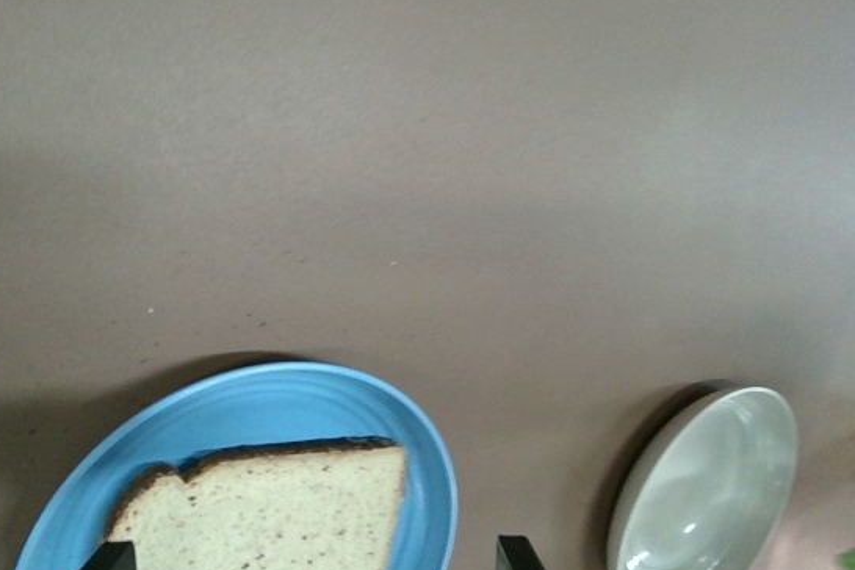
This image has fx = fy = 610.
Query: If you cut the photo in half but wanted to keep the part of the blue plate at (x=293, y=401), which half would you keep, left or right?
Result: left
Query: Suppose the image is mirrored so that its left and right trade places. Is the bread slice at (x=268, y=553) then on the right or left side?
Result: right
